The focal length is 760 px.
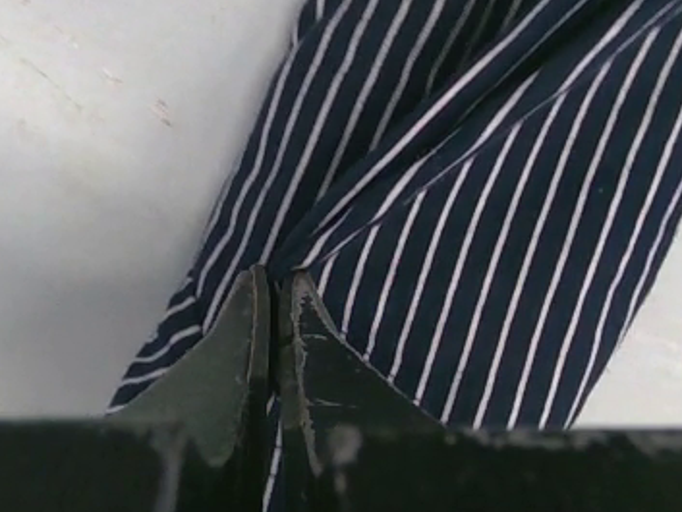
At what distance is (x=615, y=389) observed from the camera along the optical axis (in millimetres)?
192

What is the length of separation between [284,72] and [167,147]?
0.034 metres

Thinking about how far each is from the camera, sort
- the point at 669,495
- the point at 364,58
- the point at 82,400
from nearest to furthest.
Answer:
the point at 669,495 < the point at 364,58 < the point at 82,400

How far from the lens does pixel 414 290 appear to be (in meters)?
0.182

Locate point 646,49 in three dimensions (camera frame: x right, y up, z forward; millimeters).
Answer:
(68, 46, 171)

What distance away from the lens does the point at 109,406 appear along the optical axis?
0.191m

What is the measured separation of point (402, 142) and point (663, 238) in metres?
0.067

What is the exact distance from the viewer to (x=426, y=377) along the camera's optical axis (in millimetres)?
186

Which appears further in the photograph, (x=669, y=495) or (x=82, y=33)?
(x=82, y=33)

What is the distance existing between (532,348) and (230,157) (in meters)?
0.085

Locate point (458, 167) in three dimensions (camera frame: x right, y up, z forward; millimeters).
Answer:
(27, 21, 175)

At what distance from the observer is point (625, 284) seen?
0.603 ft

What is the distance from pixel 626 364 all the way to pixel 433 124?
0.077m

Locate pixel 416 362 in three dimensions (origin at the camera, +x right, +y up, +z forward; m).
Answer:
(0.018, -0.025, 0.185)

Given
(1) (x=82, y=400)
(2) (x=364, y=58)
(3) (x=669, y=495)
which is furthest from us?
(1) (x=82, y=400)

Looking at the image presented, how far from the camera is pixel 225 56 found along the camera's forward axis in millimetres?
177

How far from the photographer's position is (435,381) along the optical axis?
0.186 meters

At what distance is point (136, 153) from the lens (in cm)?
18.1

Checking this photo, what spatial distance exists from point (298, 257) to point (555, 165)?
6.3 centimetres

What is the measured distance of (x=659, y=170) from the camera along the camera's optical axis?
178mm

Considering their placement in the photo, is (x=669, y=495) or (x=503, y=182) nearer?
(x=669, y=495)

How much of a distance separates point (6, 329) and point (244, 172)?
74mm
